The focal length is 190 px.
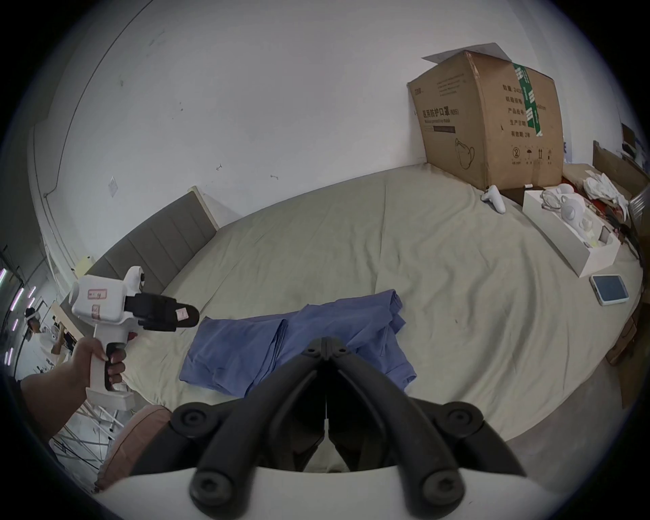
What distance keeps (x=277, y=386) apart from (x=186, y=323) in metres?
0.296

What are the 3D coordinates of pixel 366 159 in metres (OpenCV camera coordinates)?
(0.241, -0.592, 1.012)

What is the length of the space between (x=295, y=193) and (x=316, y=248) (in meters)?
0.763

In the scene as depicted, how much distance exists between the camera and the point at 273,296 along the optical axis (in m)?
0.423

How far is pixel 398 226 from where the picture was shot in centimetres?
48.1

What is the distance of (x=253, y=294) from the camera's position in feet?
1.503

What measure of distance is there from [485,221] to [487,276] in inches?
8.06

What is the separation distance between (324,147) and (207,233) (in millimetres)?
967

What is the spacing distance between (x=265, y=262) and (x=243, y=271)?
0.260ft

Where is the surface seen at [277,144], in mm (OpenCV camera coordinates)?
(-282, -686, 988)

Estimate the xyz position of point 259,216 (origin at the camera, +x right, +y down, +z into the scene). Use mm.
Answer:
(-385, -255, 1065)

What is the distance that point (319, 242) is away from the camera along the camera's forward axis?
1.820ft

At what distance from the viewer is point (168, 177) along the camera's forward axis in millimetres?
1089

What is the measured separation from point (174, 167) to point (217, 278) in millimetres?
1159

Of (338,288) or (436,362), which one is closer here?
(436,362)

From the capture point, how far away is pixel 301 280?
0.439 m

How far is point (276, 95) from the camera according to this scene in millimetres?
805

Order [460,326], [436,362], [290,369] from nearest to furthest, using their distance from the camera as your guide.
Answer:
1. [290,369]
2. [436,362]
3. [460,326]

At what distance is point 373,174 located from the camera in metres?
0.991

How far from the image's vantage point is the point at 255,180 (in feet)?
3.692

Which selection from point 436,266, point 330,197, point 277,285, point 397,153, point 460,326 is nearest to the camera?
point 460,326

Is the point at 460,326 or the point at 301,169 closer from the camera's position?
the point at 460,326

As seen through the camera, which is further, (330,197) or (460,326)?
(330,197)
